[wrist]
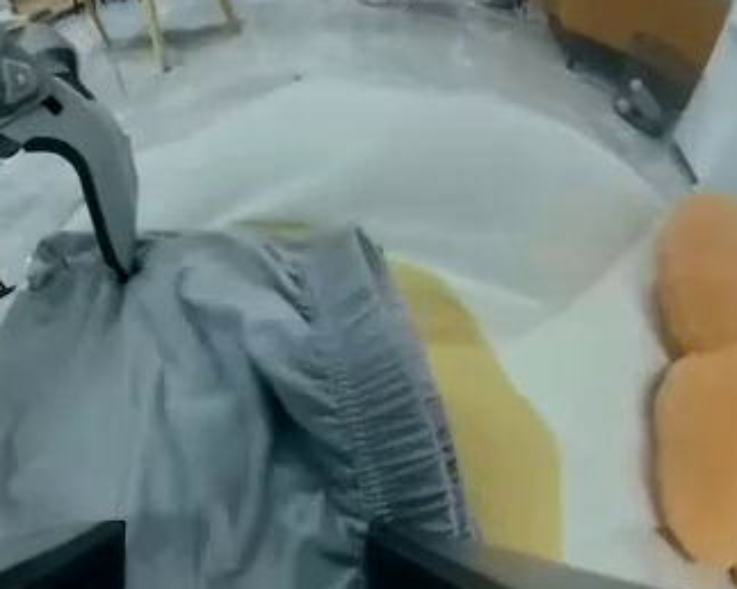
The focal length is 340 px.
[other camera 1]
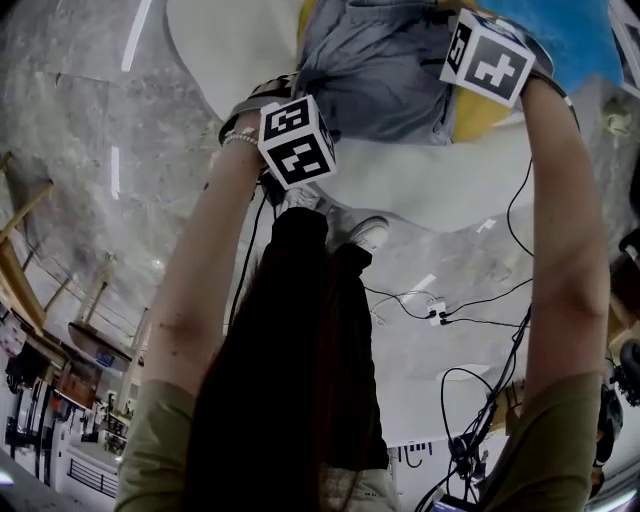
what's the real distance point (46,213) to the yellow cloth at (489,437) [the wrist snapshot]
About 858 millimetres.
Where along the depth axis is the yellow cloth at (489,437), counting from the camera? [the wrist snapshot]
That's 165 millimetres.
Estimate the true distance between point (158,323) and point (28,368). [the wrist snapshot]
Looks like 71 millimetres.
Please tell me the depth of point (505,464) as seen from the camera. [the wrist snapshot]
Point (505,464) sits about 158 millimetres away.
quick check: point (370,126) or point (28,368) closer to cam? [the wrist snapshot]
I'd say point (28,368).
